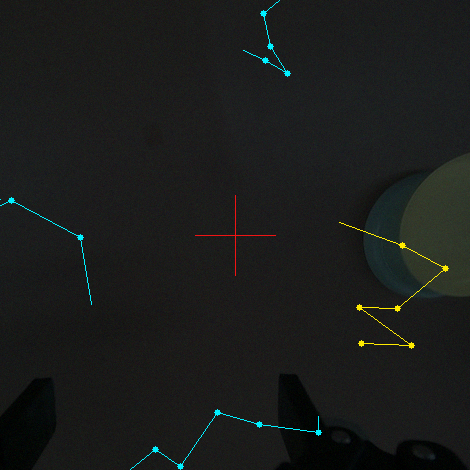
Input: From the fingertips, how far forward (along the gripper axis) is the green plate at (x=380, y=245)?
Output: 0.353 m.
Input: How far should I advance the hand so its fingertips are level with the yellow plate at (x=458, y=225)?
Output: 0.296 m.
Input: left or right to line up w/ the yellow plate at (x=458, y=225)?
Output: Right.
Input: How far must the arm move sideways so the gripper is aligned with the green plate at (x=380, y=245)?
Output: Right 0.266 m.
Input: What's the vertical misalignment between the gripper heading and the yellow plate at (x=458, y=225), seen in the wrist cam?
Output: Up 0.053 m.
